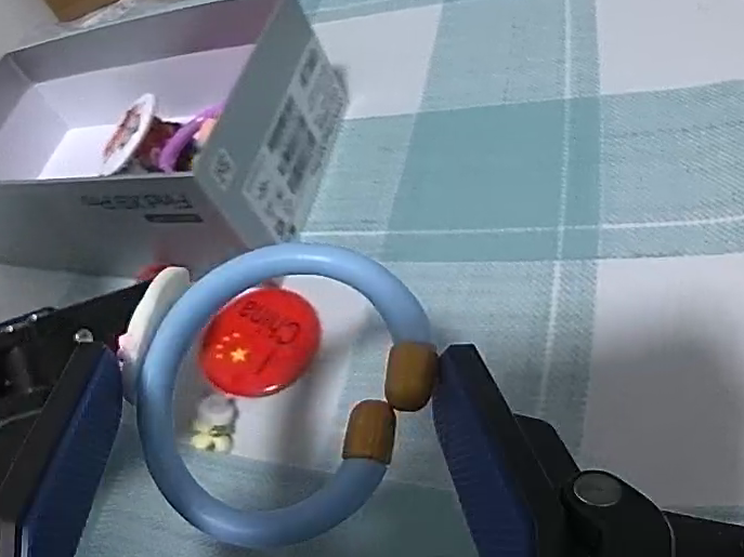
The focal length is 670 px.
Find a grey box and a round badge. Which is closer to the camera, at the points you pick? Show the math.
Grey box: pixel (168, 54), depth ≈ 29.6 cm
Round badge: pixel (264, 337), depth ≈ 21.3 cm
Depths: 21.3 < 29.6
Closer: round badge
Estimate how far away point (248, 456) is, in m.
0.192
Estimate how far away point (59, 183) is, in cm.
22.4
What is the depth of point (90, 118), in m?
0.356
